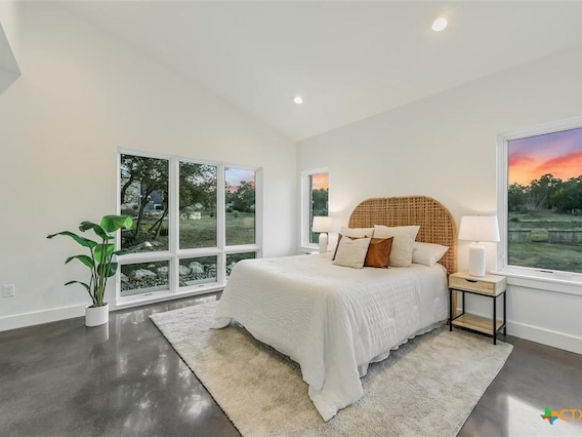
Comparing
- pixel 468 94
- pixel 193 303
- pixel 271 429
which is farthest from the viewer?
pixel 193 303

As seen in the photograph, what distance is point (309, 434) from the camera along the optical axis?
1466 millimetres

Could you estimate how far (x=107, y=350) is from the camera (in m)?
2.49

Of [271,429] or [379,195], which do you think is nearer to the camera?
[271,429]

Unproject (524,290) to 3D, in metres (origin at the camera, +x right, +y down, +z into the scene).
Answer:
(2.36, 0.73, 2.59)

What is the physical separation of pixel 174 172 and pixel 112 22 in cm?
193

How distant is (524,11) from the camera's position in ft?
6.98

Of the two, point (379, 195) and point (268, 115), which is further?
point (268, 115)

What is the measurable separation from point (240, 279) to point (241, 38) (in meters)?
2.76

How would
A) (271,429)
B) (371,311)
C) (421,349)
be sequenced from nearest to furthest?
1. (271,429)
2. (371,311)
3. (421,349)

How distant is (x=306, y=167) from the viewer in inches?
206

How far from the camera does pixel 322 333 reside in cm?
179

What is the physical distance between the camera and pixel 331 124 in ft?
14.8

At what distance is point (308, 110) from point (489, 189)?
2.76 m

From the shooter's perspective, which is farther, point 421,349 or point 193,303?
point 193,303

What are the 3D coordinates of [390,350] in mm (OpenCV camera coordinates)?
(905, 1185, 2354)

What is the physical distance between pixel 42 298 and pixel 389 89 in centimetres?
485

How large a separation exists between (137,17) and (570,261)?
5.31m

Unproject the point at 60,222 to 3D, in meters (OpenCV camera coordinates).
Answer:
(-2.71, 0.04, 3.25)

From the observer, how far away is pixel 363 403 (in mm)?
1695

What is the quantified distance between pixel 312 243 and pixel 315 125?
2242 millimetres

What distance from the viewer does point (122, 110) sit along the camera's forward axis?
3622 millimetres

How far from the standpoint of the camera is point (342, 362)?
1.71 m
